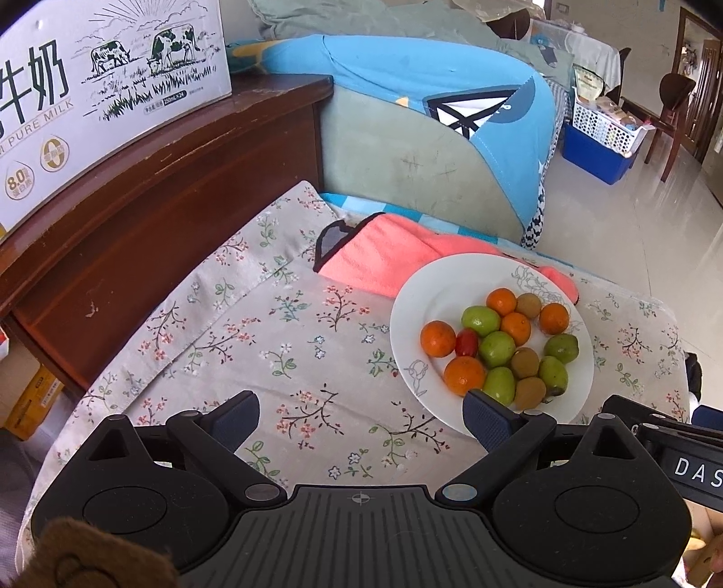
Looking at this photo, is point (387, 248) or point (366, 478) farther from where the picture was taken? Point (387, 248) is further away.
how far behind point (552, 288), depth-wise, is point (301, 111)? It's 6.3 centimeters farther away.
Which is the closer of the two, point (244, 486) or point (119, 204)? Point (244, 486).
How far apart are point (387, 248) and point (552, 288) in real space, point to point? Roughly 18.4 centimeters in a straight line.
Checking: how far is point (318, 469) from my camera right now? Depth: 23.1 centimeters.
Point (244, 486) and point (366, 478): distance? That's roughly 18.7 centimeters.
